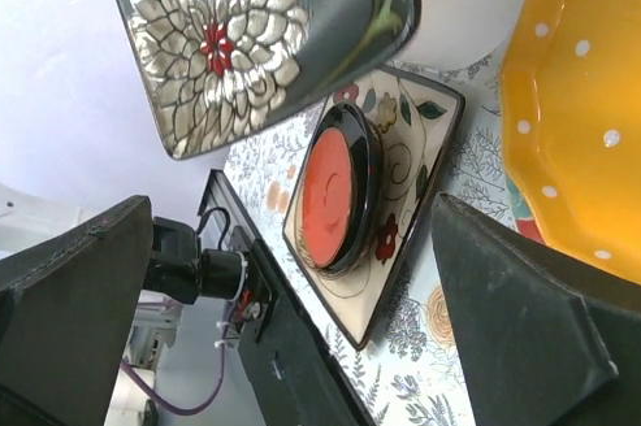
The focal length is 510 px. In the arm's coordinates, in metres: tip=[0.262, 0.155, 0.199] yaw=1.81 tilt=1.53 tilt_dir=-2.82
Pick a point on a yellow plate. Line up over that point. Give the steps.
Yellow plate: pixel (606, 69)
Where the gripper would land: (639, 287)
Gap right in the picture ~ 0.028 m, after correcting for the viewing angle (in raw pixels, the point is left of the landing spot)
Gap up in the picture ~ 0.096 m
Picture right, in the arm's axes = (cos(yaw), sin(yaw)) = (cos(1.81), sin(1.81)) = (-0.237, 0.972)
Picture up, in the arm's axes = (-sin(yaw), cos(yaw)) = (-0.972, -0.237)
Move = gap right * picture right + gap up * picture up = 0.028 * (-0.237, 0.972) + 0.096 * (-0.972, -0.237) = (-0.100, 0.004) m
Goal = tip + move = (0.262, 0.155) + (-0.100, 0.004) = (0.162, 0.159) m
Length of the move = sqrt((-0.100)**2 + 0.004**2) = 0.100 m
Lined up already (within 0.02 m)? 0.100 >= 0.02, so no
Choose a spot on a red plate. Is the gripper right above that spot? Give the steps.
Red plate: pixel (329, 173)
Where the gripper would land: (639, 287)
Gap right in the picture ~ -0.215 m
Gap up in the picture ~ 0.164 m
Picture right, in the arm's axes = (cos(yaw), sin(yaw)) = (cos(1.81), sin(1.81)) = (-0.237, 0.972)
Picture up, in the arm's axes = (-sin(yaw), cos(yaw)) = (-0.972, -0.237)
Move = gap right * picture right + gap up * picture up = -0.215 * (-0.237, 0.972) + 0.164 * (-0.972, -0.237) = (-0.108, -0.248) m
Goal = tip + move = (0.262, 0.155) + (-0.108, -0.248) = (0.154, -0.093) m
Length of the move = sqrt((-0.108)**2 + (-0.248)**2) = 0.270 m
Lined up (within 0.02 m)? 0.270 >= 0.02, so no
